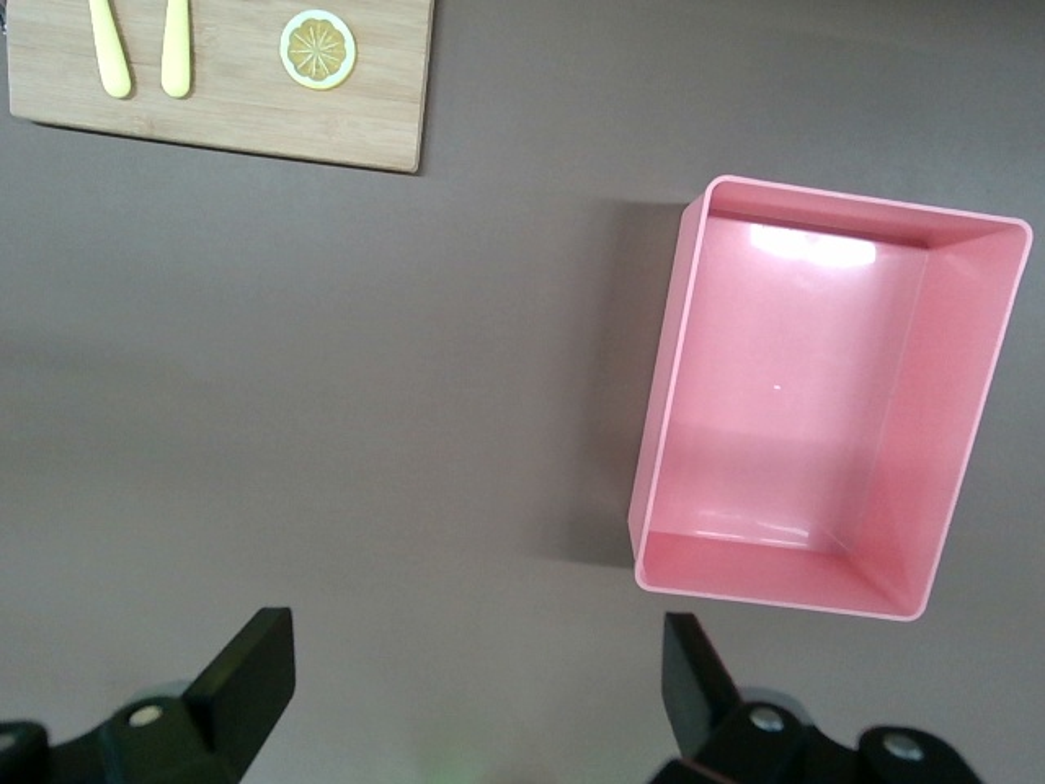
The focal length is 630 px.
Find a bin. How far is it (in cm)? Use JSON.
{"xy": [800, 392], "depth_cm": 57.4}
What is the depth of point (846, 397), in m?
0.575
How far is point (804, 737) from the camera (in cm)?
10.1
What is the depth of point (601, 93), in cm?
52.6
